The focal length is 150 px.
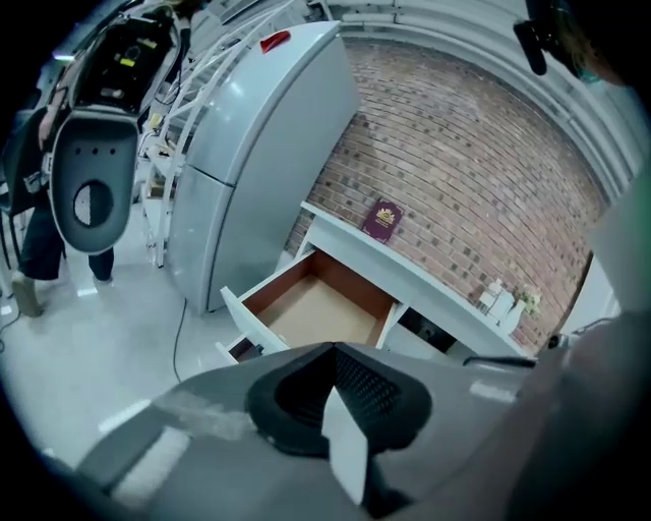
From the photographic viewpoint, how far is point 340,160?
0.851 meters

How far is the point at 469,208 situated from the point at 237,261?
124.8 centimetres

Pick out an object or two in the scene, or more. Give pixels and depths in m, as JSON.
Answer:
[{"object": "dark red book", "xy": [382, 220], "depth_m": 0.776}]

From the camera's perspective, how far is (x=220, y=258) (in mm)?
587

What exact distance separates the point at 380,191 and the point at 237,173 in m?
0.713

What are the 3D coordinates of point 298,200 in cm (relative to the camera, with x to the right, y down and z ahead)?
(-17.9, -36.6, 84.2)

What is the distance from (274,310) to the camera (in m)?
0.387

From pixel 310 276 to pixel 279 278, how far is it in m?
0.150

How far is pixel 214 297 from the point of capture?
2.164ft

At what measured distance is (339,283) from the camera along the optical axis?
1.535ft

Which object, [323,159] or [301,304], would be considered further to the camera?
[323,159]

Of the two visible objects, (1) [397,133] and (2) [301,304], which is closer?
(2) [301,304]

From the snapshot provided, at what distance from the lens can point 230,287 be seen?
74.0 centimetres

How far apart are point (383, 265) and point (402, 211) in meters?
0.546

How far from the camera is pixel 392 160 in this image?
29.52 inches

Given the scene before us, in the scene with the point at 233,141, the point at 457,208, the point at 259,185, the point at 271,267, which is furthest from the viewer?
the point at 271,267

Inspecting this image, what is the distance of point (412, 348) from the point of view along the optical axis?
2.348 feet

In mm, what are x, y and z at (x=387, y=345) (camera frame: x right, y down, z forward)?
(327, 464, 789)
